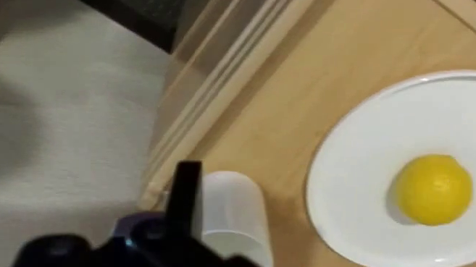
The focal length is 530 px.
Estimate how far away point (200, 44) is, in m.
0.75
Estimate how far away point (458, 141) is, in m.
0.53
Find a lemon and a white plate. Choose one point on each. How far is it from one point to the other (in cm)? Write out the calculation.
Lemon: at (435, 181), depth ~ 50.8 cm
White plate: at (473, 116), depth ~ 51.6 cm
Gap across the image ~ 7.4 cm
Depth gap = 51.6 - 50.8 = 0.8 cm
Distance = sqrt(gap across the image**2 + depth gap**2) = sqrt(7.4**2 + 0.8**2) = 7.4 cm
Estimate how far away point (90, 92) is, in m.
0.88
